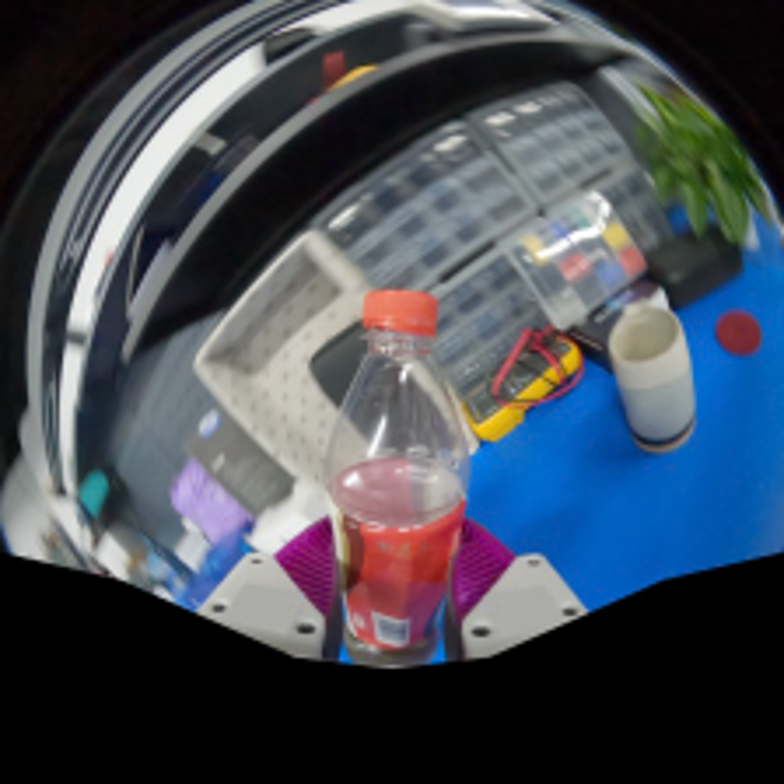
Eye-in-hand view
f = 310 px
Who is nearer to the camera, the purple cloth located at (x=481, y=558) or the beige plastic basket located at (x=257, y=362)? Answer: the purple cloth
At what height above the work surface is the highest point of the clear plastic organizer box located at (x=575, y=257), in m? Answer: 0.188 metres
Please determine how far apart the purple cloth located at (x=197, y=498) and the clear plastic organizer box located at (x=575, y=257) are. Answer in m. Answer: 0.775 metres
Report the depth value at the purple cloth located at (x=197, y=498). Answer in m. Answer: 0.501 metres
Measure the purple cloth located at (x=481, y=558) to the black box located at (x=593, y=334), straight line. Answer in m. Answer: 0.330 metres
